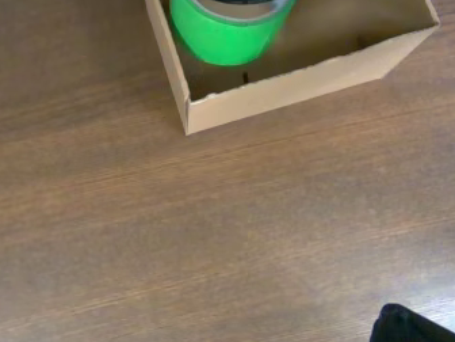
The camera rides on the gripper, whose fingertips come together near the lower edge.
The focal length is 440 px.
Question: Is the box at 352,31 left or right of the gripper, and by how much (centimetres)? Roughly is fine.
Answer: 18 centimetres right

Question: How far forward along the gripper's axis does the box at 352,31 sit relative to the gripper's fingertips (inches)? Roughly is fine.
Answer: 14 inches

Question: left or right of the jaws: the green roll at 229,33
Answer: right

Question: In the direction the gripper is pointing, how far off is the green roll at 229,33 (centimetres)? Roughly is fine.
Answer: 29 centimetres

